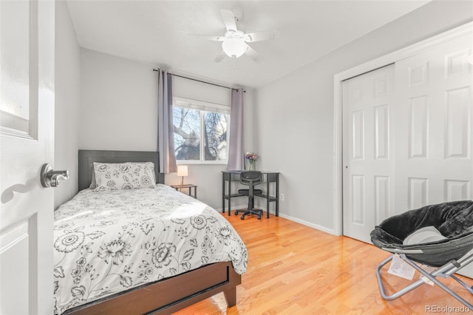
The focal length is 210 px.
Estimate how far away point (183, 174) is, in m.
3.408
